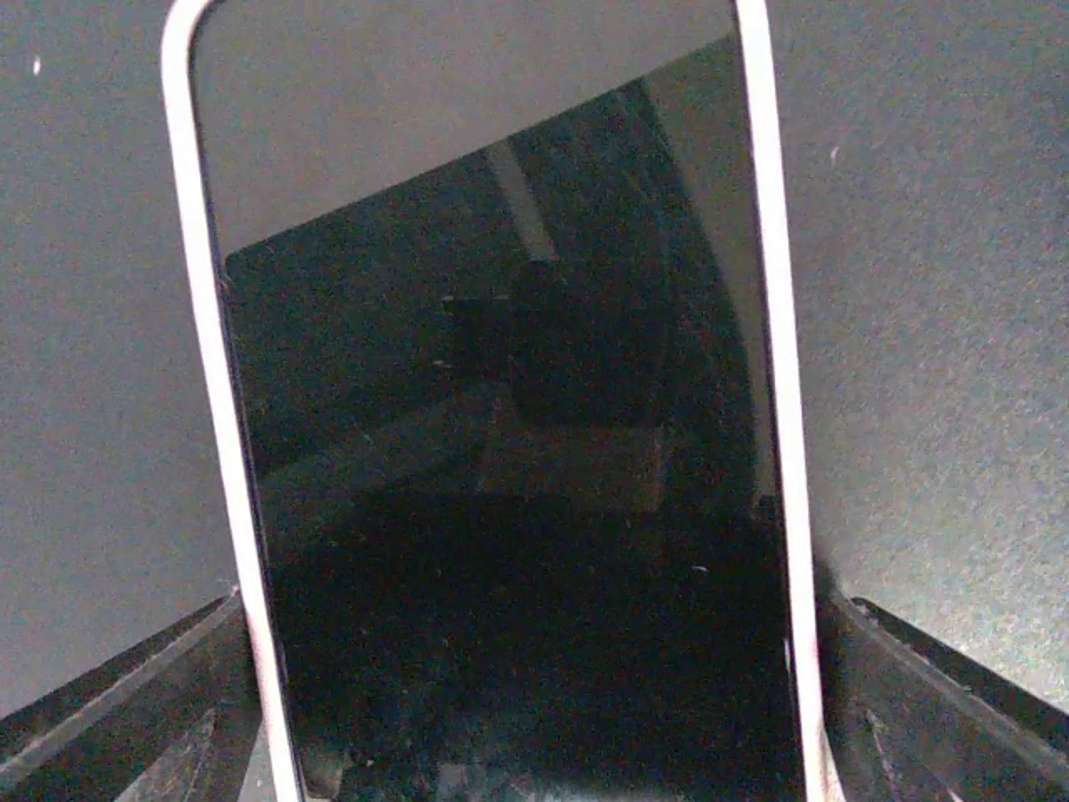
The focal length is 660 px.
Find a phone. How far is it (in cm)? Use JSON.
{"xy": [485, 229], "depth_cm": 9.0}
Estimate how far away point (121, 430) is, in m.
0.10
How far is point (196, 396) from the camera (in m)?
0.10
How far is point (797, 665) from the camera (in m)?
0.09
